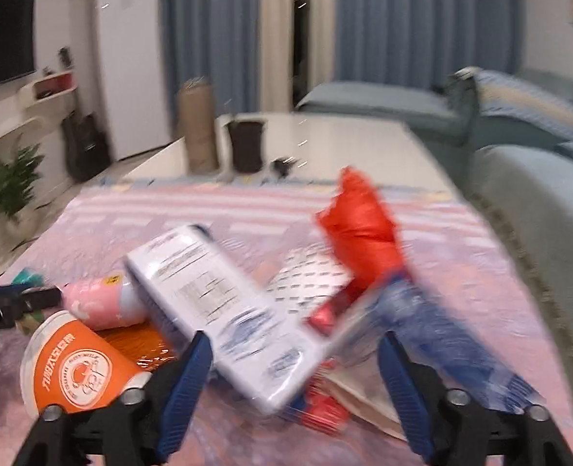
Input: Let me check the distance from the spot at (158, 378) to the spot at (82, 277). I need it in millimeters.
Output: 308 millimeters
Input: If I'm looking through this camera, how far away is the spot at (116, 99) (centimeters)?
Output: 177 centimeters
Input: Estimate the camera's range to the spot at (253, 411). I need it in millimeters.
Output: 179 millimeters
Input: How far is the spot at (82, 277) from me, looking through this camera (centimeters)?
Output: 30 centimeters
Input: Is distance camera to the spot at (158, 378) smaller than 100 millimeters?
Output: Yes
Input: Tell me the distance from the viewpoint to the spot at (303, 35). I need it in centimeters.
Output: 196 centimeters
